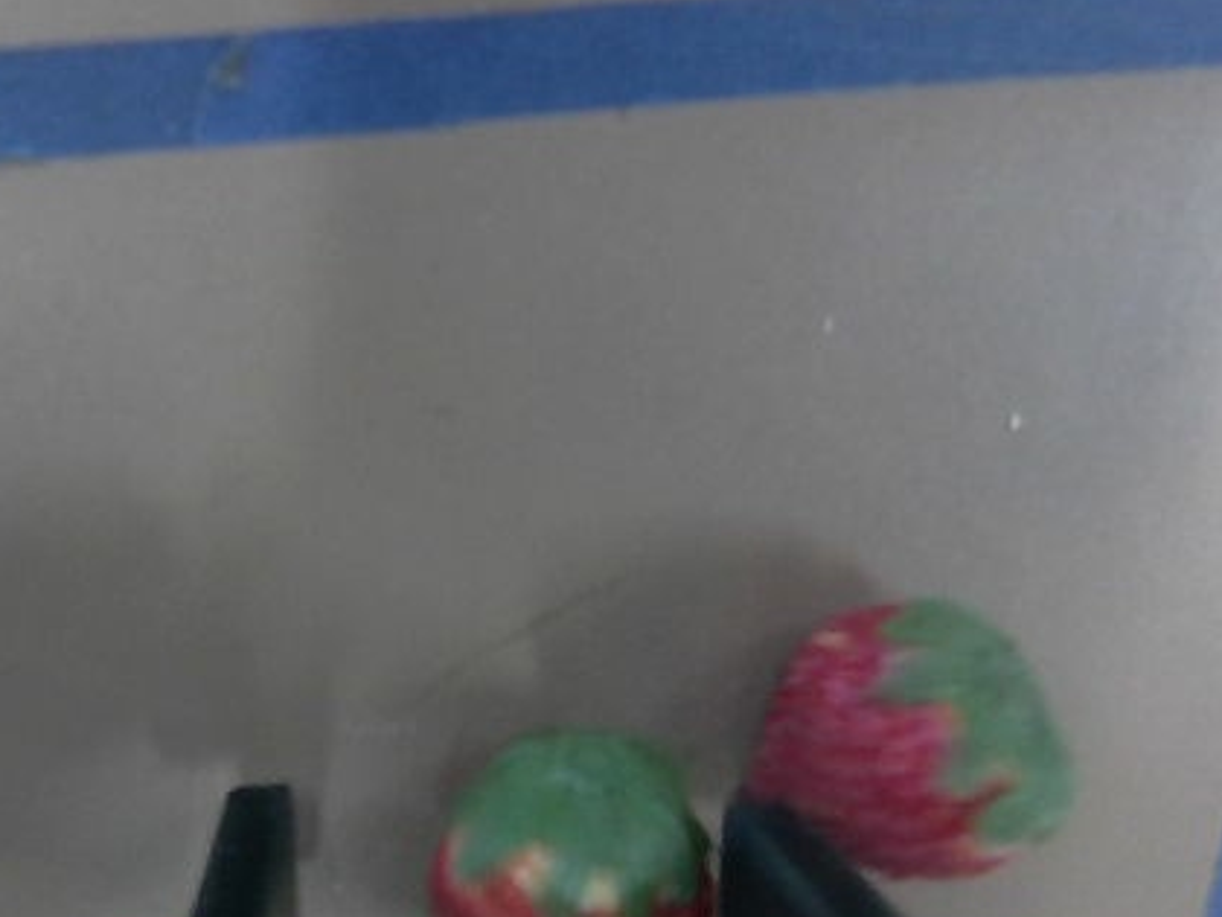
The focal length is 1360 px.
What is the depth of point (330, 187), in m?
0.132
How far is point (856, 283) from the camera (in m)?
0.149
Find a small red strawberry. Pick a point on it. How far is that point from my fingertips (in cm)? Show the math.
Where the fingertips would meet: at (514, 862), depth: about 15.9 cm
Small red strawberry: at (571, 868), depth: about 13.9 cm
Forward = object depth - fingertip depth = 13.9 - 15.9 = -2.0 cm
Right of the fingertips: about 0.4 cm
Down from the fingertips: about -0.4 cm
Distance = sqrt(forward^2 + right^2 + down^2) = sqrt((-2.0)^2 + 0.4^2 + (-0.4)^2) = 2.1 cm
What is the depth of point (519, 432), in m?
0.147
